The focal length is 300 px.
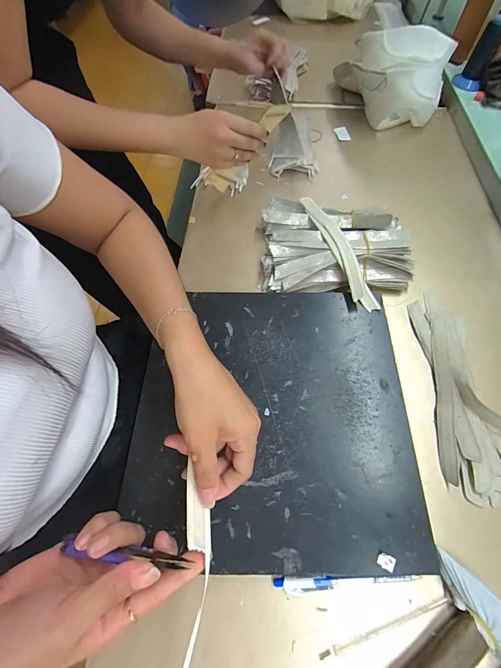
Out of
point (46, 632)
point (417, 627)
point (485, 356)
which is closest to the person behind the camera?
point (46, 632)

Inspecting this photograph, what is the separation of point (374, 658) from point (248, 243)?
19.44 inches

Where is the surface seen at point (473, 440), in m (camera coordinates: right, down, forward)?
(0.245, 0.116, 0.318)

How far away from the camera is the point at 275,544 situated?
0.950 ft

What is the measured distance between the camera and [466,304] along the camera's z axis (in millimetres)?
406

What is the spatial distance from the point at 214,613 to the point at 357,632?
0.426ft

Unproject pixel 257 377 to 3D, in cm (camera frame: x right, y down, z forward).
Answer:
(1.0, 5.0, 35.8)

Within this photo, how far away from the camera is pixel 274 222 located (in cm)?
45.4

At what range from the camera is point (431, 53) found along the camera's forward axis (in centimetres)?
53.2

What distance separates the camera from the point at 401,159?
0.547 m

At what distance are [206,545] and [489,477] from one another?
0.969 feet

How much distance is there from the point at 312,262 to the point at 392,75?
413 mm

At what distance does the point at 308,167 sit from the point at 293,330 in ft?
1.139

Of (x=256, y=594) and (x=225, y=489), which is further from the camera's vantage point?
(x=256, y=594)

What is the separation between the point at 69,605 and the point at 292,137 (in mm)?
657

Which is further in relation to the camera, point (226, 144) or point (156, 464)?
point (226, 144)

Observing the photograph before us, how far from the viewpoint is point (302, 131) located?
1.902 ft

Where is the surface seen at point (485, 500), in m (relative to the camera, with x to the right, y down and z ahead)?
(0.247, 0.174, 0.307)

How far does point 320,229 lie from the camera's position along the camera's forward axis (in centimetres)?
42.9

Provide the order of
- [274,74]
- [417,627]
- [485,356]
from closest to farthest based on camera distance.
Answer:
[417,627] → [485,356] → [274,74]

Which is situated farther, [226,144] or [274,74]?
[274,74]

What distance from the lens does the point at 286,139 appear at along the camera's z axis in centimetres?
54.3

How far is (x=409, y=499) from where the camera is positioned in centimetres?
29.6
